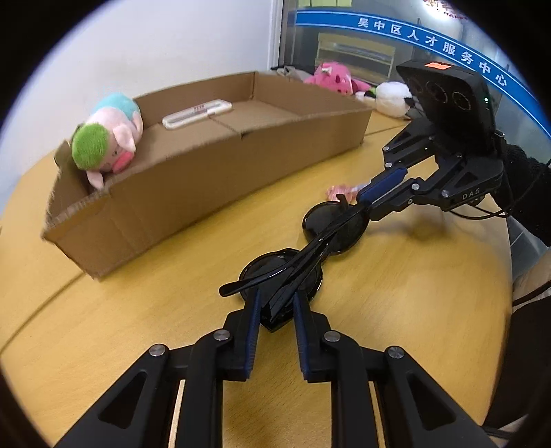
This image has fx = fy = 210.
- distance from the white plush at (x=393, y=98) to the pink plush at (x=332, y=78): 20.1 cm
- distance from the open cardboard box at (x=207, y=179) to the white flat case at (x=196, y=114): 31.6 cm
- distance from point (x=331, y=120) to point (x=158, y=151): 25.8 cm
